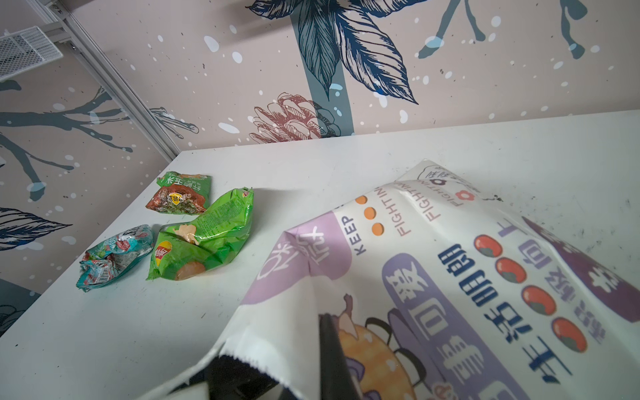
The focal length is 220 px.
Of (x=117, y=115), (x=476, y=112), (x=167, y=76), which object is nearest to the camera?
(x=476, y=112)

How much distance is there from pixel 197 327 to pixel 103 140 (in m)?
0.61

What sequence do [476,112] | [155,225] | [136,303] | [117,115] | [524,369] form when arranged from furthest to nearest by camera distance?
1. [117,115]
2. [155,225]
3. [476,112]
4. [136,303]
5. [524,369]

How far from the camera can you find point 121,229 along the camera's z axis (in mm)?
553

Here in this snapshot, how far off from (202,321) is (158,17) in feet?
1.95

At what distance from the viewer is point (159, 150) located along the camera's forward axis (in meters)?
0.76

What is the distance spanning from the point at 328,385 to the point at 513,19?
51.6cm

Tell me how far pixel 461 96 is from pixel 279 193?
1.331 ft

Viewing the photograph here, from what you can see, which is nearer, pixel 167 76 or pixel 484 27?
pixel 484 27

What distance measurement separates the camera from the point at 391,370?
10.1 cm

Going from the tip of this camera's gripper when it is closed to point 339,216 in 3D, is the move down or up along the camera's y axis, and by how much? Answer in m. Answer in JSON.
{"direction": "up", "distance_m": 0.038}

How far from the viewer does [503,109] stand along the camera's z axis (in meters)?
0.43

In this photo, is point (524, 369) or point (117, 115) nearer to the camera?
point (524, 369)

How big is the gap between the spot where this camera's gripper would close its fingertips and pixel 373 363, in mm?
31

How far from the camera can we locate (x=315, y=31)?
1.427 feet

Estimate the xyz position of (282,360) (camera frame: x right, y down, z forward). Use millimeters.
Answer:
(-11, 45, 67)

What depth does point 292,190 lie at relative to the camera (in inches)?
18.55

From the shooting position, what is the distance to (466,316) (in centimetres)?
12.2

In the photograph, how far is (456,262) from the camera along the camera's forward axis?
13.8 centimetres

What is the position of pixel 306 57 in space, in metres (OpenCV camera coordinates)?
(-0.024, -0.275, 0.472)

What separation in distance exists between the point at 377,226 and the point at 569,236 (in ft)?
0.96

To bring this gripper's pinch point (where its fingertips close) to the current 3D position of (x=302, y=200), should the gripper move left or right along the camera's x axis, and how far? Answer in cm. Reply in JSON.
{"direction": "left", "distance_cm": 3.1}

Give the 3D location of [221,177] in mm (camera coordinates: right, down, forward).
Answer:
(-251, -48, 581)

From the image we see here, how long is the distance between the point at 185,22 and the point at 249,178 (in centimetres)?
34.1

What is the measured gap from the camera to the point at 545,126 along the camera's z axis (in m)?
0.39

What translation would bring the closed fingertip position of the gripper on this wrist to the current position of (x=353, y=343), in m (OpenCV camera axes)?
(0.016, 0.012, 0.008)

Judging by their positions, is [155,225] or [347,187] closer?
[347,187]
